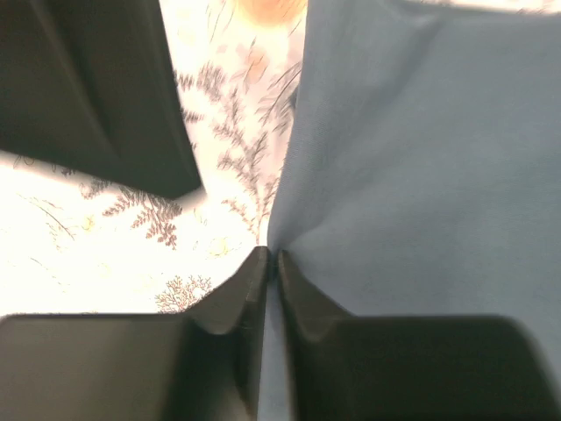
Between the surface at x=242, y=17 and the surface at x=75, y=164, the distance is 14.8 centimetres.
Taking depth into account, the surface at x=133, y=123 and the surface at x=297, y=41 are 13.1 centimetres apart.
Measured in 3D, the distance from the surface at x=162, y=192 to the surface at x=237, y=194 is 8.9 centimetres.
The depth of the surface at x=422, y=212 is 18.7 centimetres.
The range from the camera to the surface at x=237, y=194 is 20.6 centimetres.
Looking at the surface at x=242, y=17 and the surface at x=162, y=192, the one further back is the surface at x=242, y=17.
